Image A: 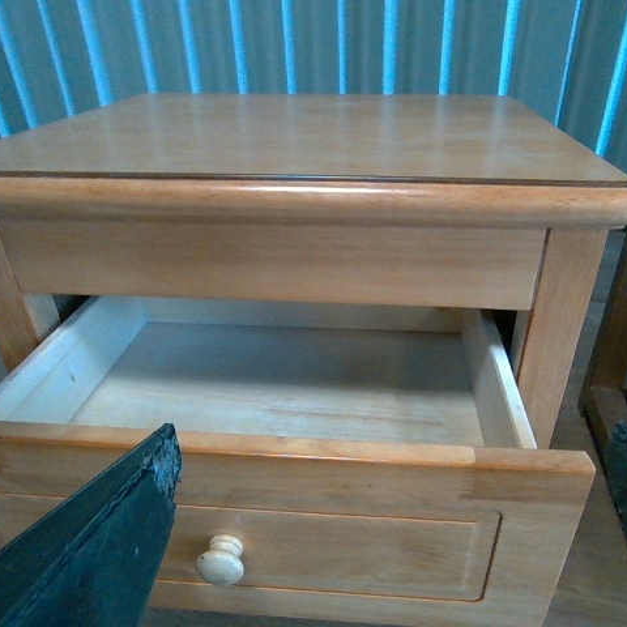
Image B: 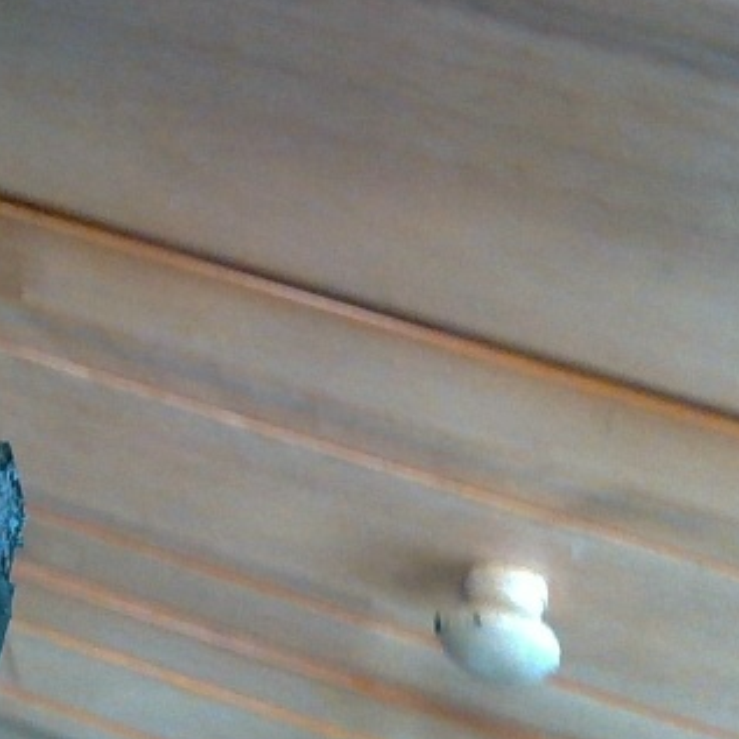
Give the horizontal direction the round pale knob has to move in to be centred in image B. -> left
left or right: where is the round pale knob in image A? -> left
